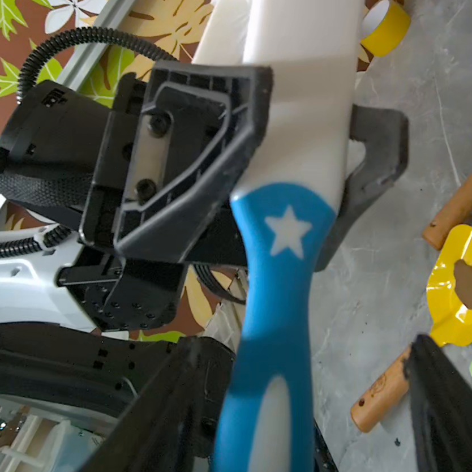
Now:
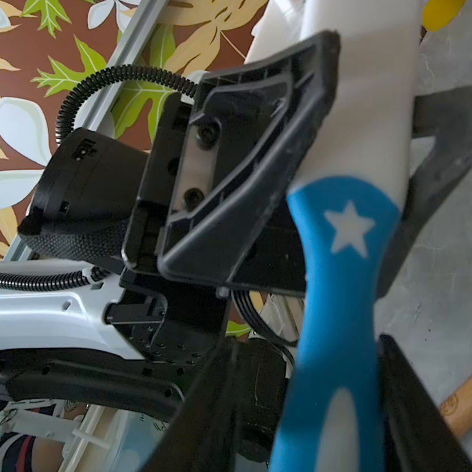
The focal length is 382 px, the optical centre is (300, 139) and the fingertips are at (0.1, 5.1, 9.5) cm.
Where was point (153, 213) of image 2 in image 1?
[109, 194]
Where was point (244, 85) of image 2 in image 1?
[192, 89]
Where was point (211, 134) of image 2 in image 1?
[163, 124]
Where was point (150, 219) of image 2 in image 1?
[107, 199]
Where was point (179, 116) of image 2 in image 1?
[134, 96]
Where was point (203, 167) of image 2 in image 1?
[156, 154]
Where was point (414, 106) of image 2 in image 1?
[351, 122]
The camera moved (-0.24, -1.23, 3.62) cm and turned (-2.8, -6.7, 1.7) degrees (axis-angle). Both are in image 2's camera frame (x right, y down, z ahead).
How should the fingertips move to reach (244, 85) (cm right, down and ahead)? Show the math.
Same point in image 1: (192, 89)
Lens distortion: small, but non-square pixels can throw off triangulation
Estimated depth ≈ 11.4 cm
Right of the camera = (x - centre x) · depth / focal length = (244 - 300) · 11.4 / 382 = -1.7 cm
Down from the camera = (y - centre y) · depth / focal length = (85 - 139) · 11.4 / 382 = -1.6 cm
From the fingertips = (right, down, depth) - fingertips = (-1.7, -1.6, 11.4) - (0.1, 5.1, 9.5) = (-1.8, -6.7, 1.9) cm
Between the fingers? no
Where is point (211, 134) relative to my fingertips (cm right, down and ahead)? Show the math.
Same point in image 1: (163, 124)
Lens distortion: small
Corrected for the turn = (163, 124) rotated by (2.8, 6.7, -1.7) degrees = (211, 109)
Disparity in y = 109 - 134 = -25 px
Pixels from centre = 109 - 139 = -30 px
Depth = (focal length · move down - pixels from centre · move ahead) / disparity = (382 · (-1.23) - (-30) · 3.62) / (-25) = (-469.86 - (-108.6)) / (-25) = -361.26 / (-25) = 14.5 cm
Right of the camera = (x - centre x) · depth / focal length = (211 - 300) · 14.5 / 382 = -3.4 cm
Down from the camera = (y - centre y) · depth / focal length = (134 - 139) · 14.5 / 382 = -0.2 cm
From the fingertips = (right, down, depth) - fingertips = (-3.4, -0.2, 14.5) - (0.1, 5.1, 9.5) = (-3.5, -5.3, 5.0) cm
Between the fingers? no
